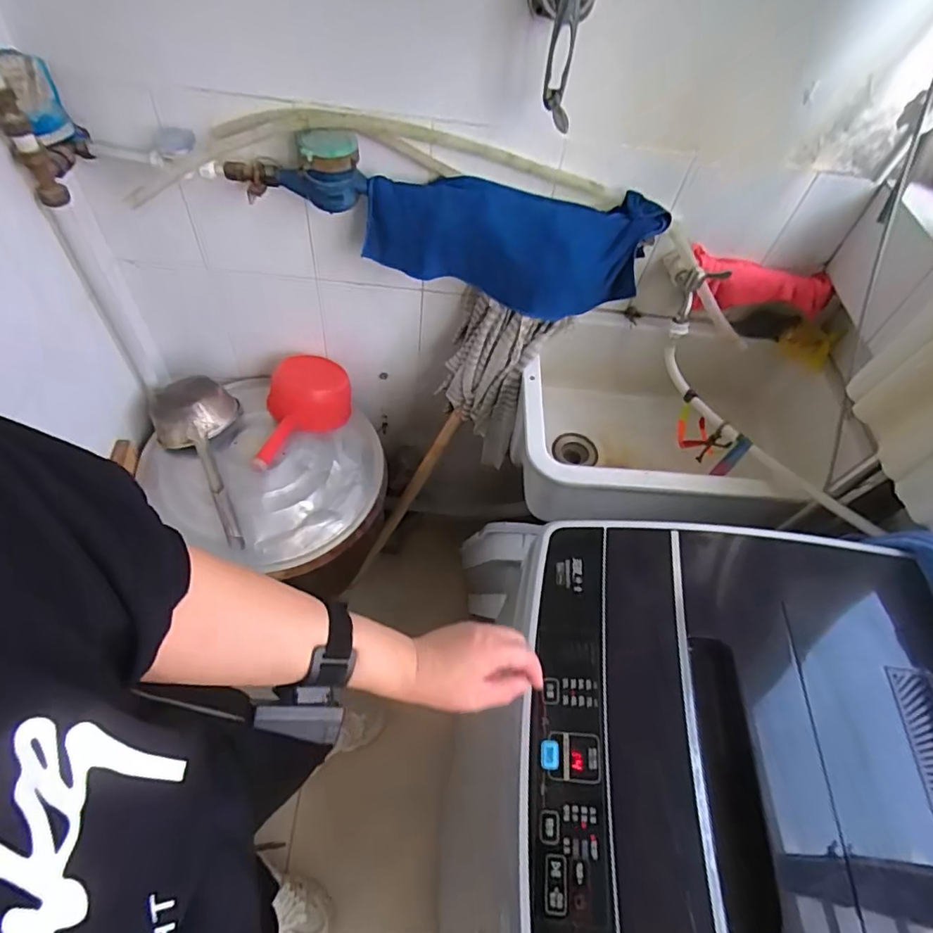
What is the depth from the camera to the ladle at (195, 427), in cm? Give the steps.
Edge pixels: (224, 387), (228, 546)
True size across the line of sight ≈ 30.2 cm
Size in the image = √((228 - 224)² + (546 - 387)²) = 159 px
Focal length ≈ 550 px
Depth = focal length · true size / size in the image = 550 · 30.2 / 159 = 104.5 cm
